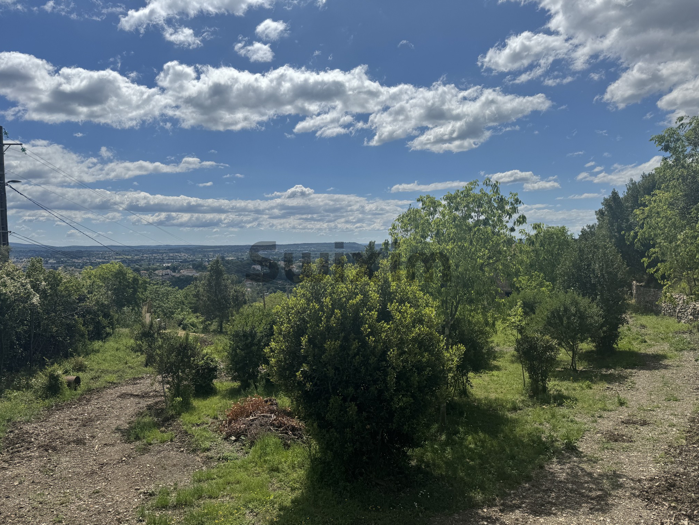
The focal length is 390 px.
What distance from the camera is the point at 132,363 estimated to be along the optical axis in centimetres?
2565

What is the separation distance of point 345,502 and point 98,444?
369 inches

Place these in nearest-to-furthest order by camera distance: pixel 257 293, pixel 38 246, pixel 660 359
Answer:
1. pixel 660 359
2. pixel 38 246
3. pixel 257 293

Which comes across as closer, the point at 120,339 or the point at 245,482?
the point at 245,482

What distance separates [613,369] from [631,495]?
1383 cm

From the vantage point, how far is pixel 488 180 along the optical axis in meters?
15.0

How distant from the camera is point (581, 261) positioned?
83.4 feet

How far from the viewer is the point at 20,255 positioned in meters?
50.8

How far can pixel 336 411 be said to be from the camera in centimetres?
879

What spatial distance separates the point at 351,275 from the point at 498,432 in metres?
7.37

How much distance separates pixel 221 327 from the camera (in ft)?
142

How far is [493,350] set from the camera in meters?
18.5

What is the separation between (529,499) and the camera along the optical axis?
8665 mm

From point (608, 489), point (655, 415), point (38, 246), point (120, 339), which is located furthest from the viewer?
point (38, 246)

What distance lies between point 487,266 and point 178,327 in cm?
3467

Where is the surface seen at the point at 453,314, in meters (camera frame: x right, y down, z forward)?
(4.02, 2.02, 15.04)

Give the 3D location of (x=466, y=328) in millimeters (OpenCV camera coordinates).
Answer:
(4739, 2661, 15680)

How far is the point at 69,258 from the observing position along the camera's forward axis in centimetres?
5545

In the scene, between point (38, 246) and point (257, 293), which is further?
point (257, 293)

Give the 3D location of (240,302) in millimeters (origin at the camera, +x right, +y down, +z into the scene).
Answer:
(-13158, 4897, 46740)

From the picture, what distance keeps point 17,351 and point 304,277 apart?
20915 mm

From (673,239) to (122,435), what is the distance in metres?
27.6

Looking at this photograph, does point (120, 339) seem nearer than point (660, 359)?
No
